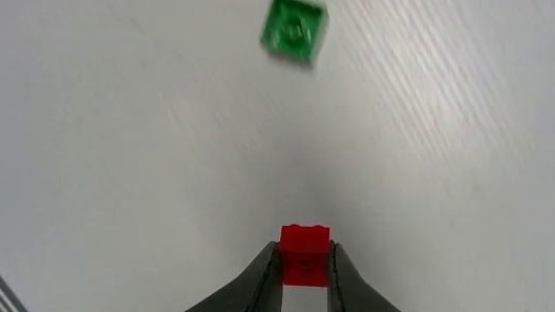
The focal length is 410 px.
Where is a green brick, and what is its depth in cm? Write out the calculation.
Position in the image: (296, 21)
Endpoints: (267, 19), (321, 35)
Span in the image = √((321 − 267)² + (35 − 19)²) = 56 px
Actual span ≈ 3.4 cm
Distance from the camera = focal length × actual span / span in the image = 410 × 3.4 / 56 = 24.9 cm
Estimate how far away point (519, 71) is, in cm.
24.9
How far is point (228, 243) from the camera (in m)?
0.293
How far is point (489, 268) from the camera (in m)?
0.277
